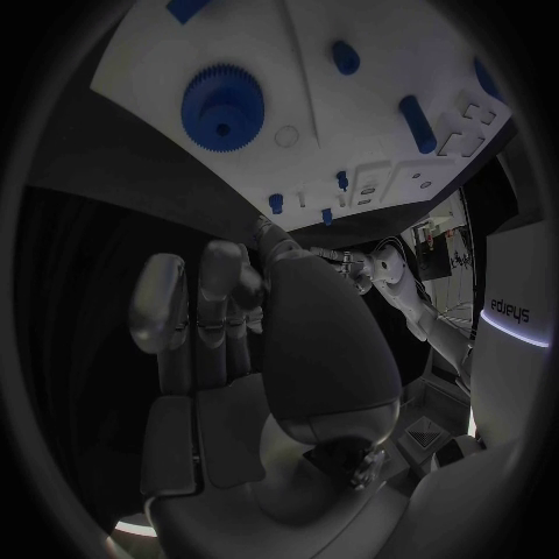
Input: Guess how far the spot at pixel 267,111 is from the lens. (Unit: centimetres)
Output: about 9.7 centimetres
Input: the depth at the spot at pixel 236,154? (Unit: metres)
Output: about 0.134 metres
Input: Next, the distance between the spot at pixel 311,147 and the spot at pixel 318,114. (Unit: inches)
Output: about 1.8 inches
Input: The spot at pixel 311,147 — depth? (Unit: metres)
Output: about 0.139 metres
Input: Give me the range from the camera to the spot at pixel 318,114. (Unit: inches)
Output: about 3.7 inches
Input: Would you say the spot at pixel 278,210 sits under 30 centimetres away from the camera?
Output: yep
